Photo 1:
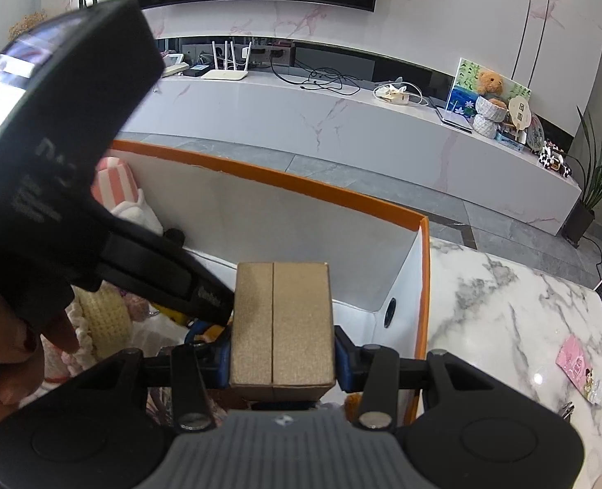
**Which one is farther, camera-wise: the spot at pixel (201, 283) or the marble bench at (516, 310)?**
the marble bench at (516, 310)

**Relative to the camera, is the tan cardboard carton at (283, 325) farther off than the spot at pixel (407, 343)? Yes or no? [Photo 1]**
no

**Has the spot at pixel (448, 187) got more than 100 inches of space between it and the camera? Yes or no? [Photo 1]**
no

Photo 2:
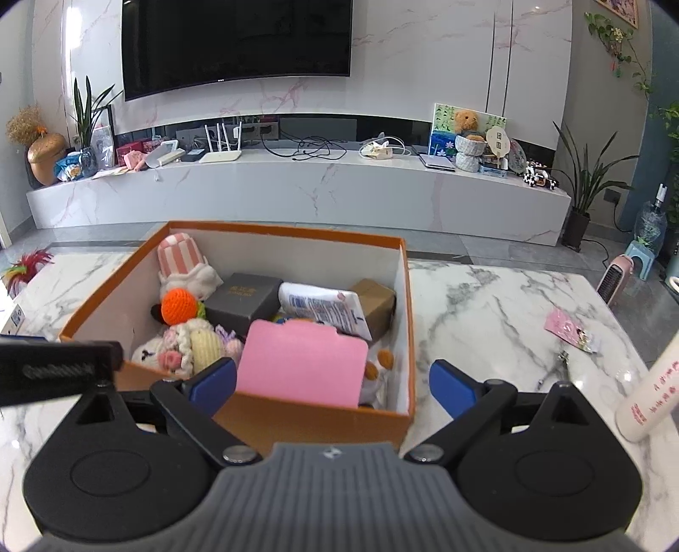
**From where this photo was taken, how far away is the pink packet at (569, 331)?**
~15 inches

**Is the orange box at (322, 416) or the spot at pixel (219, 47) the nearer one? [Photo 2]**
the orange box at (322, 416)

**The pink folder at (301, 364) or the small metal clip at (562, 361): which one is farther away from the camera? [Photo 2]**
the small metal clip

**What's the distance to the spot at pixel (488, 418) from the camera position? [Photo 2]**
~3 inches

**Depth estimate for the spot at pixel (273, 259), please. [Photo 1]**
~10 inches

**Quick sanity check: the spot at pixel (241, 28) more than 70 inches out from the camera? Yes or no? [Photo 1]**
no

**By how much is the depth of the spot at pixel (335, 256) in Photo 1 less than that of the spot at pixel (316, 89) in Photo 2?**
41 inches

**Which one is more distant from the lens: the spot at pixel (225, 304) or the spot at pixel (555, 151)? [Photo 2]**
the spot at pixel (555, 151)

